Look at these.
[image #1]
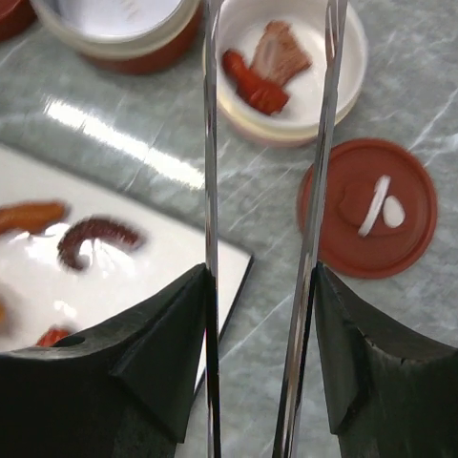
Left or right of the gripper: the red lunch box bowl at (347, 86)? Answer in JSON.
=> {"estimate": "right"}
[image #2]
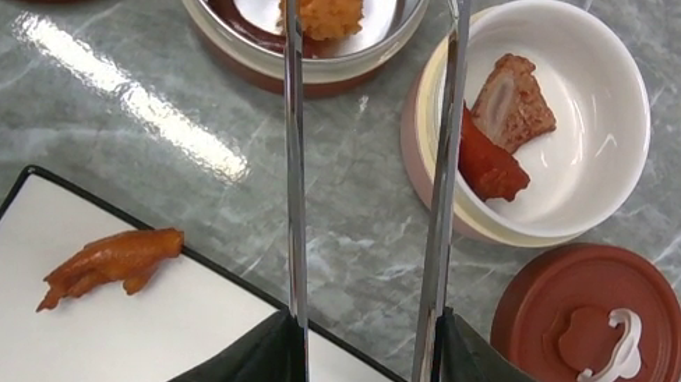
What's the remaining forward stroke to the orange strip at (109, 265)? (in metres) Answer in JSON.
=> {"estimate_m": 0.062}
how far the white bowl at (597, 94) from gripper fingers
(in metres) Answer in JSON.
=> {"estimate_m": 0.203}
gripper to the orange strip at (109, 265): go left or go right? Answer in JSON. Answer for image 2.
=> {"estimate": "left"}
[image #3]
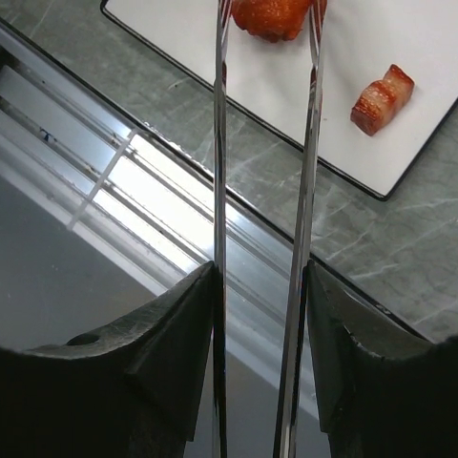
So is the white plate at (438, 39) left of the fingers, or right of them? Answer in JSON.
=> {"estimate": "right"}
